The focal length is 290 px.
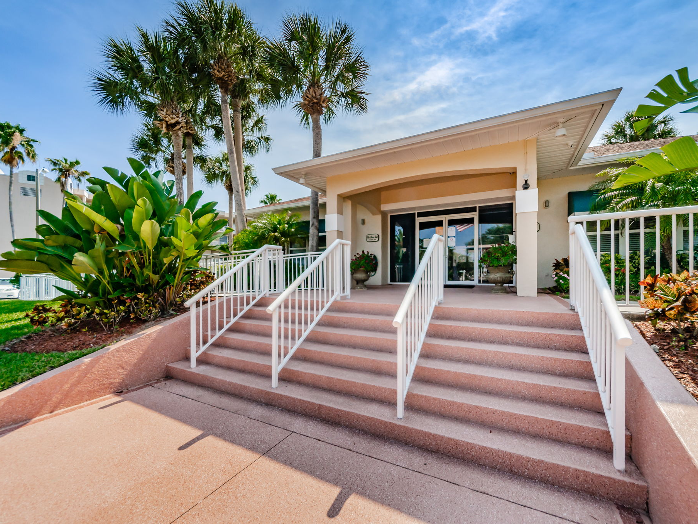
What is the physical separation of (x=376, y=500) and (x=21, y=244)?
5.44m

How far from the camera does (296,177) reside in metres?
7.20

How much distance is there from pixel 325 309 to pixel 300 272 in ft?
9.75

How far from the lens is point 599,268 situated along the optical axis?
8.19 ft

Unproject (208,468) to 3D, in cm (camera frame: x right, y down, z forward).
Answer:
(-108, 160, 230)

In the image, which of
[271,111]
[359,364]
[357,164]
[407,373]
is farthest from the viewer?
[271,111]

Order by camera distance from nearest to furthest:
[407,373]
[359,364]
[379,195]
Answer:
[407,373] < [359,364] < [379,195]

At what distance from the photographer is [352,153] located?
5.91m

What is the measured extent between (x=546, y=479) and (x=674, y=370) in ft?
4.14

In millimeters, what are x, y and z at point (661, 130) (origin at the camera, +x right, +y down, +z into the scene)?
(10906, -4575, 9867)

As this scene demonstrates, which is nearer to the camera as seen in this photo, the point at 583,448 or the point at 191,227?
the point at 583,448

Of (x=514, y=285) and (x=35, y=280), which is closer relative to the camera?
(x=514, y=285)

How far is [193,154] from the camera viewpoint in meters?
15.5

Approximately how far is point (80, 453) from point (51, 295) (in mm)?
13013

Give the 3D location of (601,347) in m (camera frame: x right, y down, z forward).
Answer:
(2.01, 0.68, 2.25)

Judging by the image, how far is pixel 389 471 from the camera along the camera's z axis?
7.12 feet

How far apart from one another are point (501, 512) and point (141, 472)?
8.38ft

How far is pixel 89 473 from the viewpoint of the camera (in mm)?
2269

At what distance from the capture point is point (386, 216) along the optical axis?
8.96 metres

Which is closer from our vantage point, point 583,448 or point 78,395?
point 583,448

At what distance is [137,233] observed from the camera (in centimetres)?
412

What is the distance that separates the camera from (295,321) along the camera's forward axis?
414 cm

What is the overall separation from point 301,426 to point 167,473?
3.55 feet
